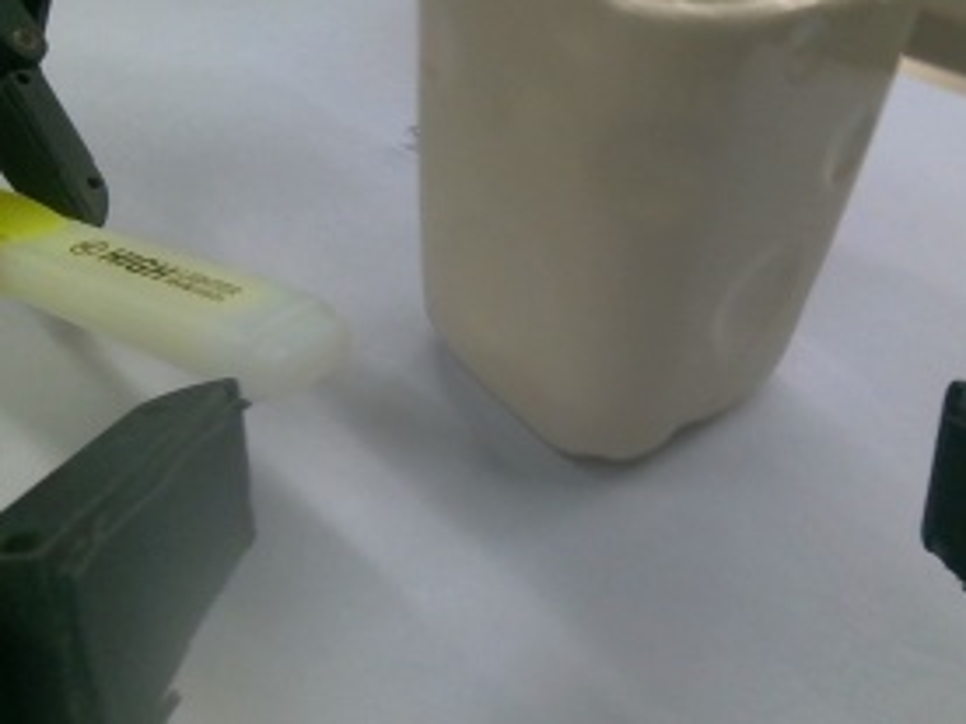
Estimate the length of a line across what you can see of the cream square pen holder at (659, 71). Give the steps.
Physical span ≈ 9.2 cm
Edge pixels: (425, 199), (845, 199)
Apparent span = 845 - 425 = 420 px
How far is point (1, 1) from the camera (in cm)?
17.7
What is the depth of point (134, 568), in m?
0.066
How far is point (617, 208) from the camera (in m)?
0.133
